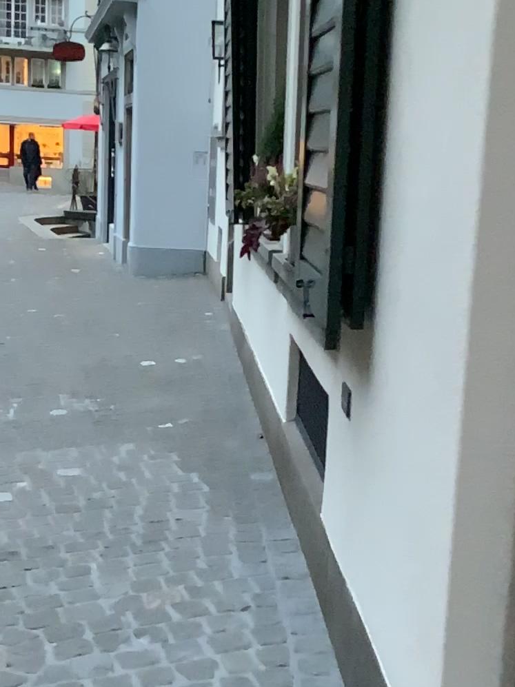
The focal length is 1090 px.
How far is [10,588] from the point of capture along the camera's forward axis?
3208mm

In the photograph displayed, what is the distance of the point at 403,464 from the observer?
6.85ft

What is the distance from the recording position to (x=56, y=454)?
14.7ft

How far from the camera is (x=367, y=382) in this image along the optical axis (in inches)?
97.0

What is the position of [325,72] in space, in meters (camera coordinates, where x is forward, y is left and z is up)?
(2.45, -0.15, 0.61)

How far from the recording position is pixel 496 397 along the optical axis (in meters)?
1.67

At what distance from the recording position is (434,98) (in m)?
1.99

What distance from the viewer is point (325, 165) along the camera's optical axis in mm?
2452

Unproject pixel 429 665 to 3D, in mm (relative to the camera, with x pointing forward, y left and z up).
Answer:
(1898, -299, -562)

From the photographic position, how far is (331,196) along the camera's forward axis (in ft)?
7.91

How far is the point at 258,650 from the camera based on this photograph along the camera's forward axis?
282 centimetres

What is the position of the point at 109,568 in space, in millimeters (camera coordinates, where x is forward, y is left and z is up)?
(3349, 446, -677)
